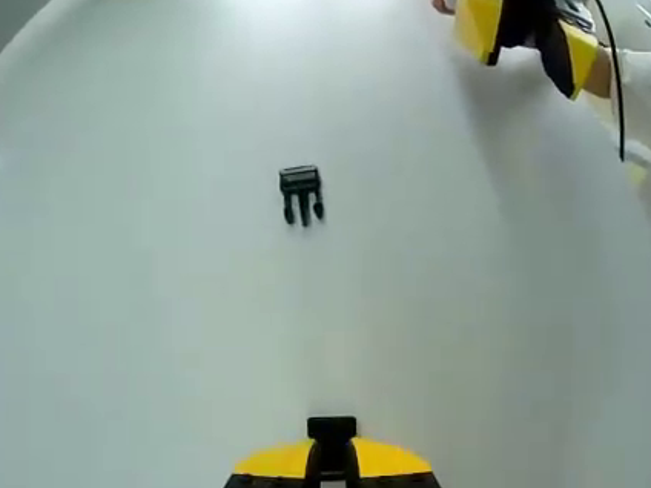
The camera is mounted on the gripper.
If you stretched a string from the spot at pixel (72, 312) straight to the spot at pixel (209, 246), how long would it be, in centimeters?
Around 9.7 centimeters, point to point.
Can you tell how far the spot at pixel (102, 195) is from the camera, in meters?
Depth: 0.176 meters.
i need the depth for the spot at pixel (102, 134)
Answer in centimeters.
19.9 centimeters from the camera.
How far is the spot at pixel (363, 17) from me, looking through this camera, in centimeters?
Estimated at 24.3 centimeters.
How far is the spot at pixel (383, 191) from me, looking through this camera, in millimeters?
That's 168 millimeters.
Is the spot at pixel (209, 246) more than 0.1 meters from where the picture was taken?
yes
